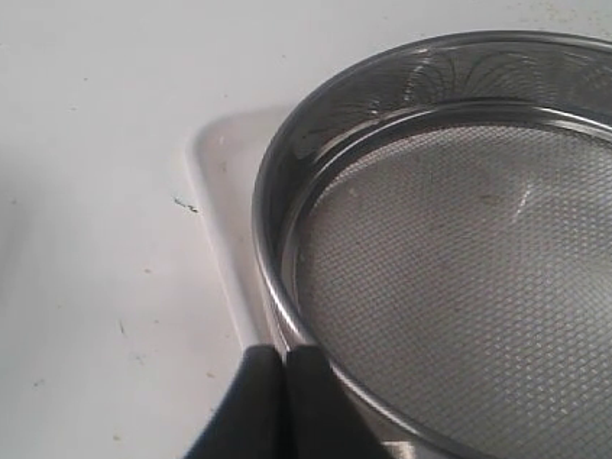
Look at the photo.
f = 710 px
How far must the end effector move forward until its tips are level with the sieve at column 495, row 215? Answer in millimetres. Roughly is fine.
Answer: 194
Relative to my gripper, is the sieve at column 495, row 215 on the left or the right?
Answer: right
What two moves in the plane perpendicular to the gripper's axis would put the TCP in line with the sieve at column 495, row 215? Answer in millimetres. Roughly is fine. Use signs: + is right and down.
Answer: [97, 42]
